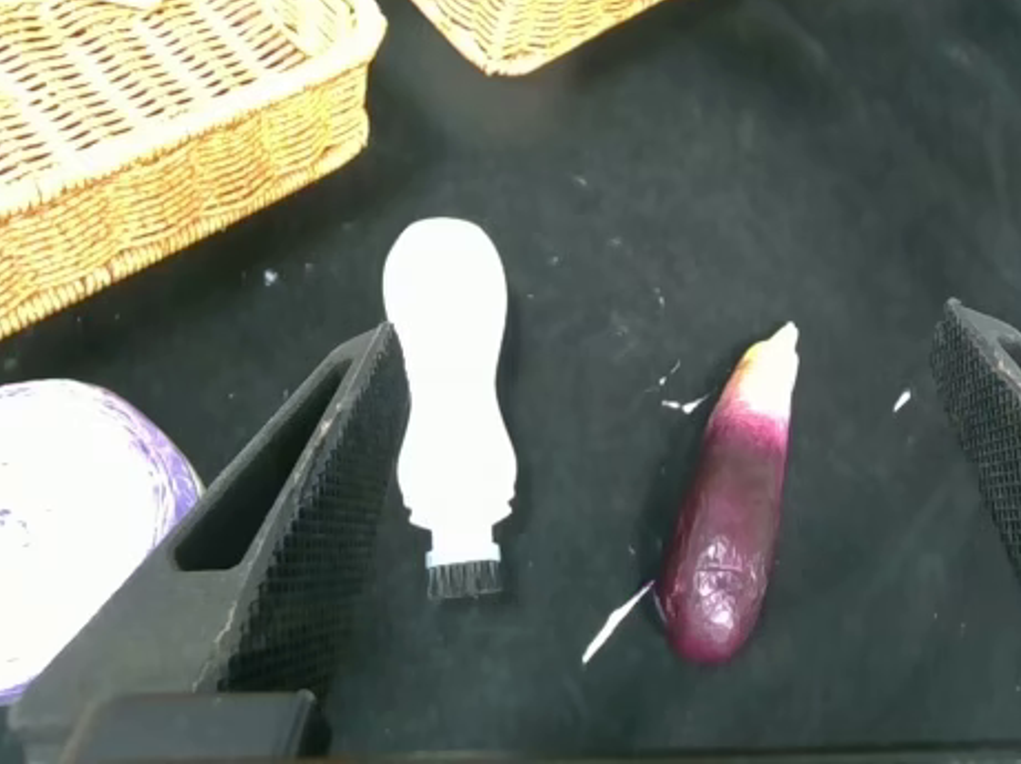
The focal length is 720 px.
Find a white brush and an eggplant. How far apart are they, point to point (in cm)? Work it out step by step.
White brush: at (444, 277), depth ≈ 28.8 cm
Eggplant: at (709, 587), depth ≈ 26.4 cm
Gap across the image ≈ 15.6 cm
Depth gap = 28.8 - 26.4 = 2.4 cm
Total distance = √(gap across the image² + depth gap²) = √(15.6² + 2.4²) = 15.8 cm
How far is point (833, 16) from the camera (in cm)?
49.3
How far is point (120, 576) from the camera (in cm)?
14.2
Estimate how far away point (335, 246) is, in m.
0.303
